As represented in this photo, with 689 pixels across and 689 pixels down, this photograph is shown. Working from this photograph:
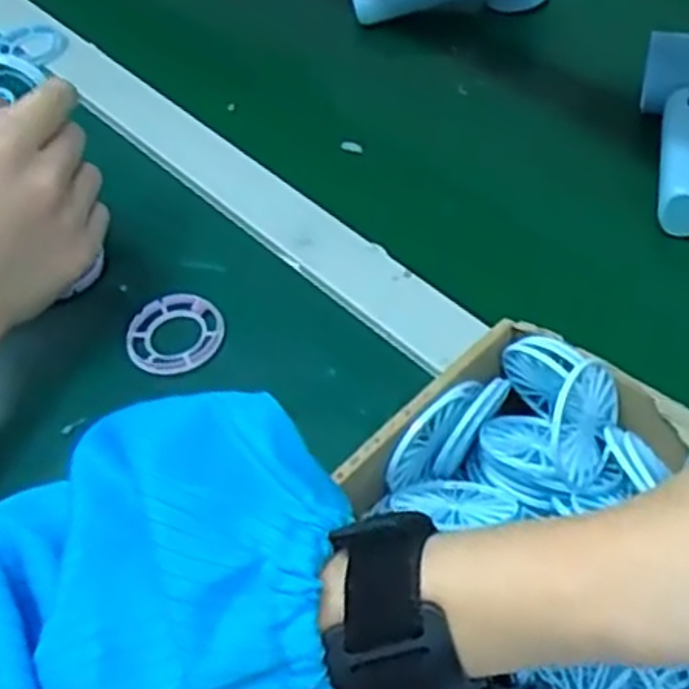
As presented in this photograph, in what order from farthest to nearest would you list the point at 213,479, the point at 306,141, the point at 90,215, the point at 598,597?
the point at 306,141
the point at 90,215
the point at 213,479
the point at 598,597

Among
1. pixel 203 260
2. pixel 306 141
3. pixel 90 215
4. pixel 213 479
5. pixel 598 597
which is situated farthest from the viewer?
pixel 306 141

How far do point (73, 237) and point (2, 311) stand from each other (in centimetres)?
5.0

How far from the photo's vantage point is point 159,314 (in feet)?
1.763

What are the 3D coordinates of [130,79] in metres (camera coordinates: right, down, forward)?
(-0.163, -0.203, 0.700)

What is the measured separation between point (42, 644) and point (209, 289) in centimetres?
31.1

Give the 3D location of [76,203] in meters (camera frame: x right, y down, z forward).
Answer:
(-0.139, -0.074, 0.486)

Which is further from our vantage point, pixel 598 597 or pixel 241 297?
pixel 241 297

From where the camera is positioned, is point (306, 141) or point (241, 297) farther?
point (306, 141)

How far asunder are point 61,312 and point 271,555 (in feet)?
1.052

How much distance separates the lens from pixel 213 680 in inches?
9.81

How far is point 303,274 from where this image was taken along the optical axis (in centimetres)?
53.3

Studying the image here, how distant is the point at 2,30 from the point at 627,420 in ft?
2.070

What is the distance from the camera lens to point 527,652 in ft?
0.812

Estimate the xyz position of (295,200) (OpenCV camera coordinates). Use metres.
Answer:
(-0.031, -0.092, 0.578)

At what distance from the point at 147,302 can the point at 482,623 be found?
0.347 metres

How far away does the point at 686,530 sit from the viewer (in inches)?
9.32

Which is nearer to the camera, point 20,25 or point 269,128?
point 269,128

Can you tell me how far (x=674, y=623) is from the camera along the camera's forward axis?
23.4cm

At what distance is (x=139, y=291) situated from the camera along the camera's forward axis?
550 mm

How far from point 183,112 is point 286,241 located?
174 millimetres

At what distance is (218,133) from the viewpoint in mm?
636

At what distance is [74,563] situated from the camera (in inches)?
10.53
